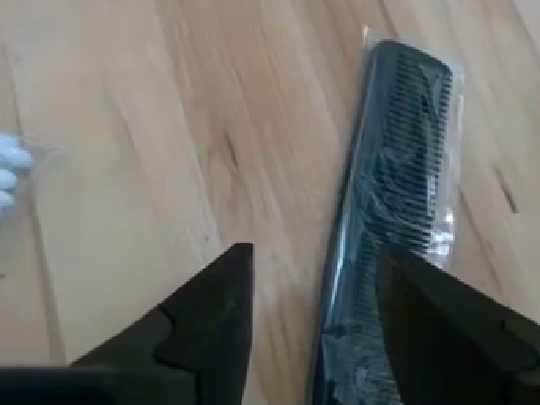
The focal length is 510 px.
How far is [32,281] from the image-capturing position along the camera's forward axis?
0.411 feet

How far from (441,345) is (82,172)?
0.099 meters

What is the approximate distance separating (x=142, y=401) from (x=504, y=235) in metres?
0.144

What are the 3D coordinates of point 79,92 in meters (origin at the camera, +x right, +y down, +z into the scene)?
(-0.053, -0.031, 0.140)

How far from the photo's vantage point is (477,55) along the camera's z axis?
0.579ft

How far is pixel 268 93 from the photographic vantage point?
6.05 inches

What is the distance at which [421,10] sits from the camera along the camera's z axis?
0.176m

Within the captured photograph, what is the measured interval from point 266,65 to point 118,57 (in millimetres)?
44

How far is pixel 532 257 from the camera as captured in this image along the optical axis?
6.30 inches

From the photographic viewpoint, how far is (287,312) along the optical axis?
0.453 feet

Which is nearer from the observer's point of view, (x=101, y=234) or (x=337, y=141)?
(x=101, y=234)

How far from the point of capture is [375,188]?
152 millimetres

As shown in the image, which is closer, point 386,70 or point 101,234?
point 101,234

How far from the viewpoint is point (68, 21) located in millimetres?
145

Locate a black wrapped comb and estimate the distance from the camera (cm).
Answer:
[389, 191], 15.3 cm

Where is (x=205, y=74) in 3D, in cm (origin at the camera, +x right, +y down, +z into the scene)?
(-1.9, -3.8, 15.1)

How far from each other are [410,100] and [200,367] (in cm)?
12.7
